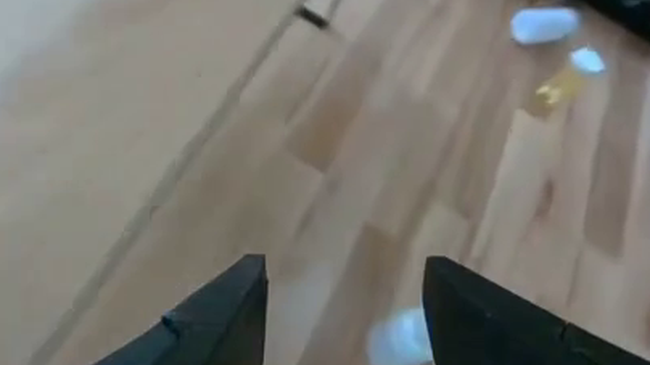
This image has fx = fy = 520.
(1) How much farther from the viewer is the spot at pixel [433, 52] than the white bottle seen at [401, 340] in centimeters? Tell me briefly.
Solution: Estimated 18.8 cm.
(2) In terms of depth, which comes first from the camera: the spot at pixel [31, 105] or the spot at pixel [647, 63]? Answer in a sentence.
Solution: The spot at pixel [31, 105] is in front.
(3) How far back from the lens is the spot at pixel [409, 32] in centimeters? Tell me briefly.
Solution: Approximately 51.0 cm.
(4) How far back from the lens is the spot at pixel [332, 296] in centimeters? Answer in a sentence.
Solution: Its depth is about 37.1 cm.
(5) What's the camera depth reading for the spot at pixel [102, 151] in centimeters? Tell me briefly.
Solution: Roughly 21.0 cm from the viewpoint.
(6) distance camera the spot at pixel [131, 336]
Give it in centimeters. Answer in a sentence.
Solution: That's 31.9 cm.
